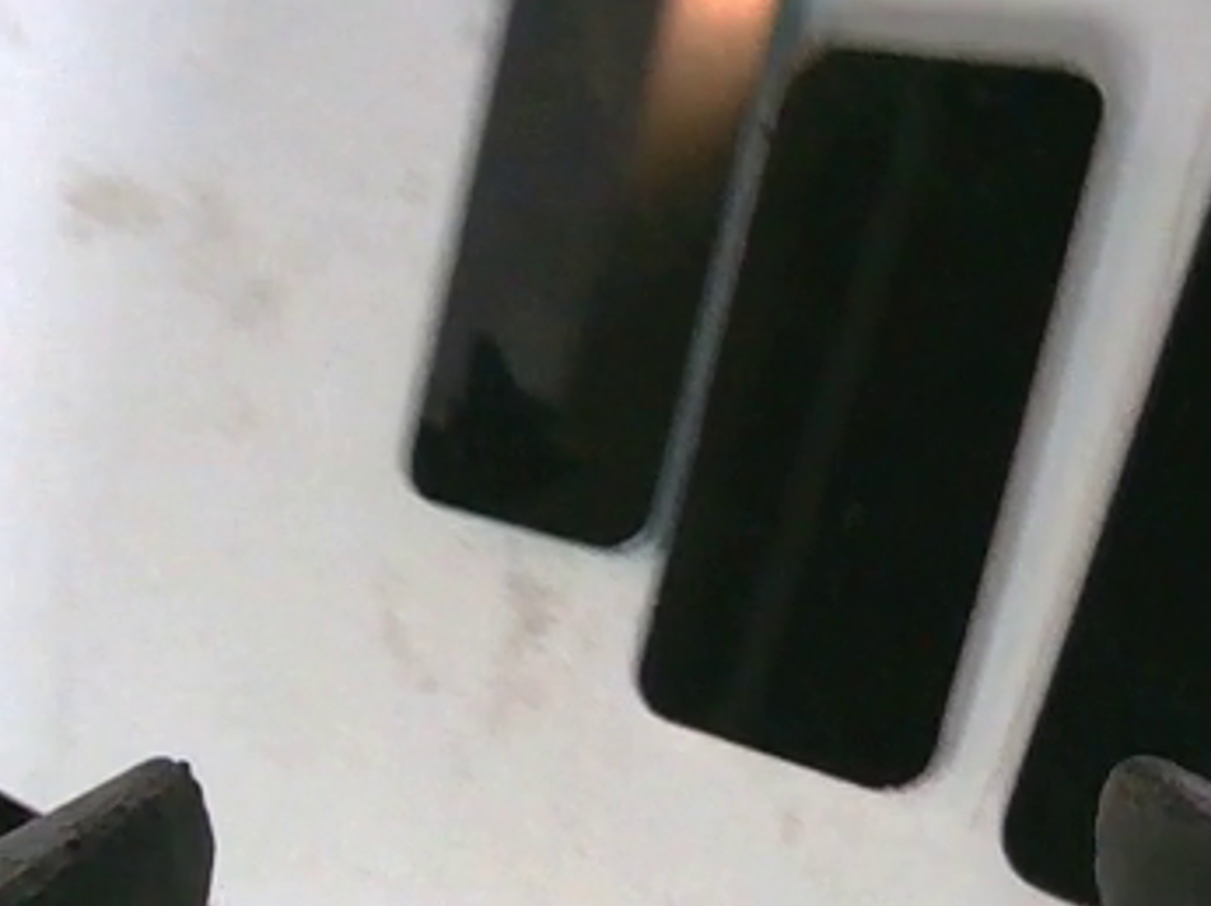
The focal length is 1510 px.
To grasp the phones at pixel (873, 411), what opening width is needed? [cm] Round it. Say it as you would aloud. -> six centimetres
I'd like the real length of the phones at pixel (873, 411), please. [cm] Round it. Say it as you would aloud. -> fourteen centimetres
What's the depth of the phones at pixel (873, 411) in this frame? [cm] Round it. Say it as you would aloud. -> thirty centimetres
